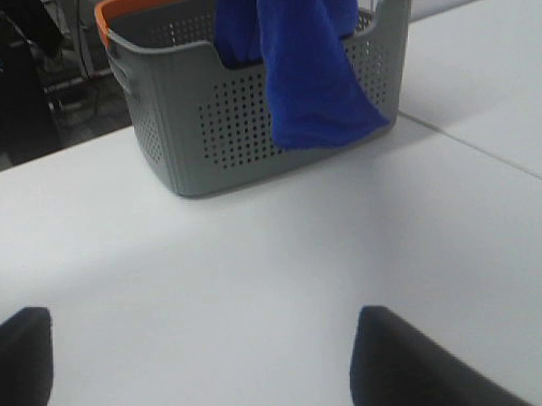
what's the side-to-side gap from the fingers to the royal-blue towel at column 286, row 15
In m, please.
Right by 0.070 metres.
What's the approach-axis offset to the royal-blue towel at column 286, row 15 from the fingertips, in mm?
About 327 millimetres.
